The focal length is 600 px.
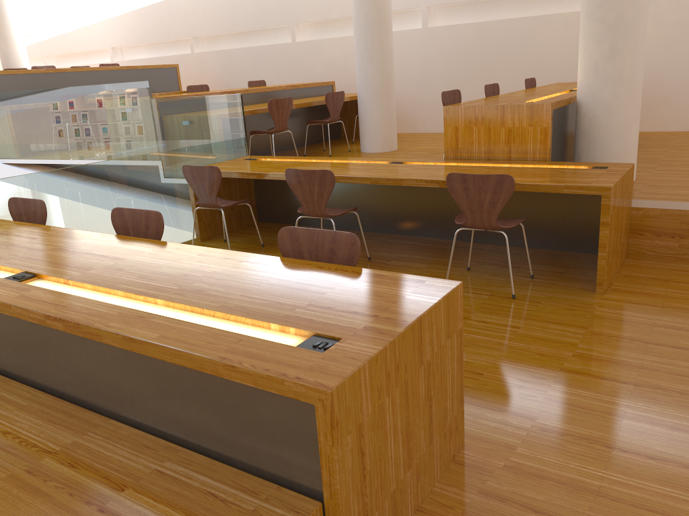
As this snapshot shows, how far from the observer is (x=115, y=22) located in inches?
438

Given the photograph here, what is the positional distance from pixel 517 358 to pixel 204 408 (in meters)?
1.56

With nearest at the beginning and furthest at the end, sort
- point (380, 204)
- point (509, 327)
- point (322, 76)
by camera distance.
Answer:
point (509, 327) → point (380, 204) → point (322, 76)

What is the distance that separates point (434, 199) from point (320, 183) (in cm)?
110

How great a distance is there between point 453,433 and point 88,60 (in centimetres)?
1250

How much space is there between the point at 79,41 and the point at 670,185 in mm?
11420

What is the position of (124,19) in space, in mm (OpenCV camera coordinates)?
(-4032, -4390, 10952)

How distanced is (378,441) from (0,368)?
153 centimetres

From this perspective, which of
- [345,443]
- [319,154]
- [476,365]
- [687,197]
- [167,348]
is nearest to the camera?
[345,443]

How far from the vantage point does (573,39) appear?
23.1ft

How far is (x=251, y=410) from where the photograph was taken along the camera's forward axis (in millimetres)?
1493

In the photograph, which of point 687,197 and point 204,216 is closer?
point 687,197

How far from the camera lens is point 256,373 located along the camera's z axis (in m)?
1.42

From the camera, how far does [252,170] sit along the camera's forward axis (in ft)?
14.8

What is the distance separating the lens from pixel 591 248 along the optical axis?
156 inches

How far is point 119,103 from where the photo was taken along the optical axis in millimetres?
5993

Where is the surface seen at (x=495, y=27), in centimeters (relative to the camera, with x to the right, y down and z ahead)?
(189, -289, 746)

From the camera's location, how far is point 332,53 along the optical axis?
28.9ft

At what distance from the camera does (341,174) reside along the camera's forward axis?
406 cm

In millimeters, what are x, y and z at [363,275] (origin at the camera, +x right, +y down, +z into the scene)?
(63, 61, 2025)

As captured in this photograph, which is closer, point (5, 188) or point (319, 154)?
point (5, 188)

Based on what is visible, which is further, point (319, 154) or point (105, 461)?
point (319, 154)

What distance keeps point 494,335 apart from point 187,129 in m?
3.90
